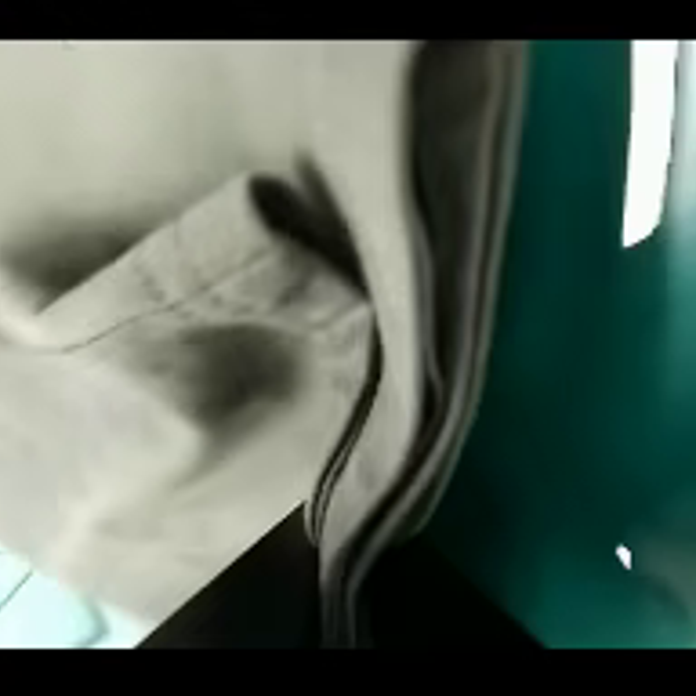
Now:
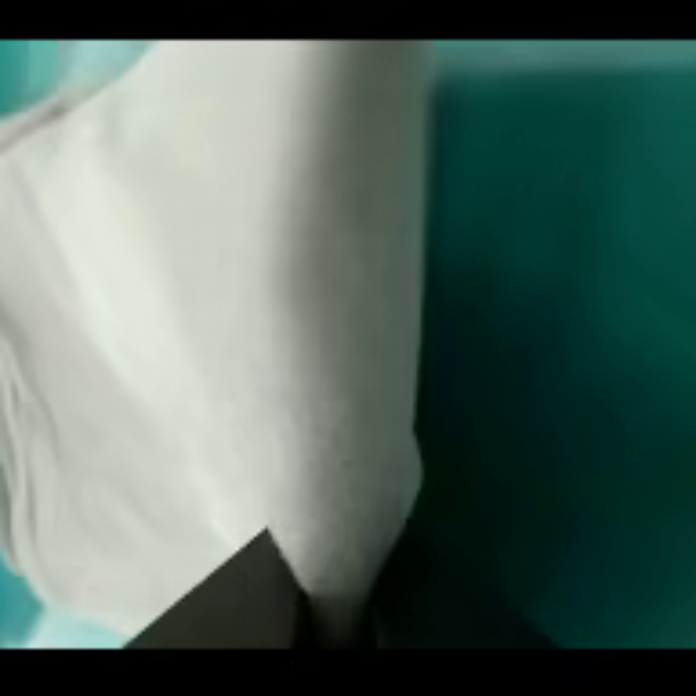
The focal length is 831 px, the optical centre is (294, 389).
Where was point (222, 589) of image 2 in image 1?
on the gripper
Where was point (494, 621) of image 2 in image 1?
on the gripper
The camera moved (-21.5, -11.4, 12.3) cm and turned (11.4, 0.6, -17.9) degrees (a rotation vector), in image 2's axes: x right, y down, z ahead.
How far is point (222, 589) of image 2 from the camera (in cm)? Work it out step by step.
In image 1: it moves with the camera, so can't triangulate
Depth by eye ≈ 12.3 cm
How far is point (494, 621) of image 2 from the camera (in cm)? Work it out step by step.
In image 1: it moves with the camera, so can't triangulate
Depth by eye ≈ 11.0 cm
